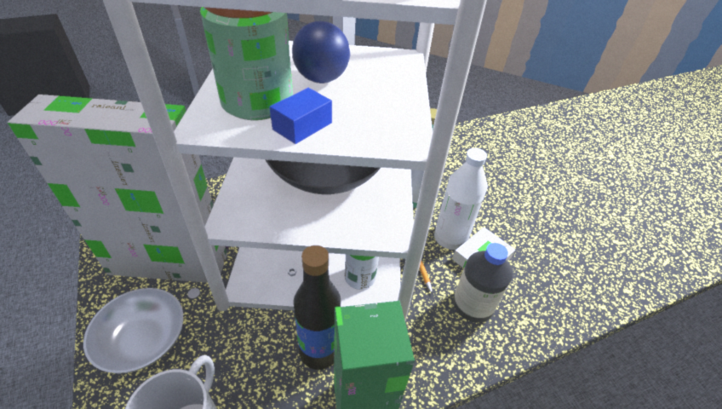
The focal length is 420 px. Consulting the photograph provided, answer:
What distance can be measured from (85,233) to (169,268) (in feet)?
0.42

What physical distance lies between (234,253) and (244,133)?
13.53 inches

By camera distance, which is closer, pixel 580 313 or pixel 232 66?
pixel 232 66

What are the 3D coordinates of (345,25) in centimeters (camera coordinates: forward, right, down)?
(177.2, -6.7, -75.9)

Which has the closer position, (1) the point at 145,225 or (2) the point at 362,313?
(2) the point at 362,313

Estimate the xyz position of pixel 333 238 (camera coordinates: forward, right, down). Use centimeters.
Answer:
(56.1, -3.7, 4.5)

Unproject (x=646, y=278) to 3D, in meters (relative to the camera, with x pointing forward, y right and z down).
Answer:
(0.751, 0.513, 0.132)

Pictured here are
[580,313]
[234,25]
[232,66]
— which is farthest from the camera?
[580,313]

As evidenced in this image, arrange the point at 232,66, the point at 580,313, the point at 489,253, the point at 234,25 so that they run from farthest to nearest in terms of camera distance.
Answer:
the point at 580,313
the point at 489,253
the point at 232,66
the point at 234,25

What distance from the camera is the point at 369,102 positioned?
513 mm

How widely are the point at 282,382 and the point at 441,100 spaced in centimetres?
44.4

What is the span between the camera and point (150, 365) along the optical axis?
597 millimetres

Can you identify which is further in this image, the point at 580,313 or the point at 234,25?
the point at 580,313

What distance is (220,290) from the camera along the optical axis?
0.62 m

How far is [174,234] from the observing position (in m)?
0.61

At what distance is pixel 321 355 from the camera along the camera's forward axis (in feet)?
1.88

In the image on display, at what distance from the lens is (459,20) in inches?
12.97

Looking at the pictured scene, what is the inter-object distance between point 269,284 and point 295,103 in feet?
1.14

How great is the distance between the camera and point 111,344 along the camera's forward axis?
1.998 feet

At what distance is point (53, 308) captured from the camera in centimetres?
163.9

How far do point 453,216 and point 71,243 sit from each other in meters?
1.85

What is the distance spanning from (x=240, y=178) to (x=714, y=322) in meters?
2.07

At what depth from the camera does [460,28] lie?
0.33 m
